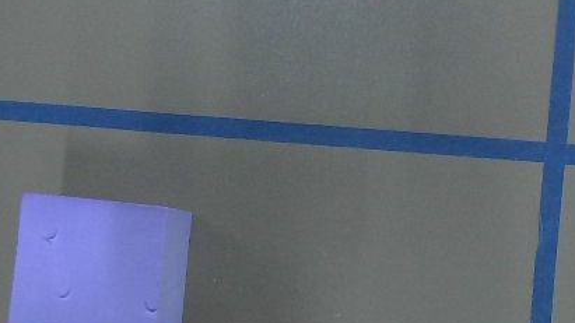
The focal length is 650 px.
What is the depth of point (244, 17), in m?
0.321
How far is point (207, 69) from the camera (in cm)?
32.2
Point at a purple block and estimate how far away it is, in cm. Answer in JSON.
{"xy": [102, 264], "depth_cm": 26.3}
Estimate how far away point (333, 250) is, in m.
0.318
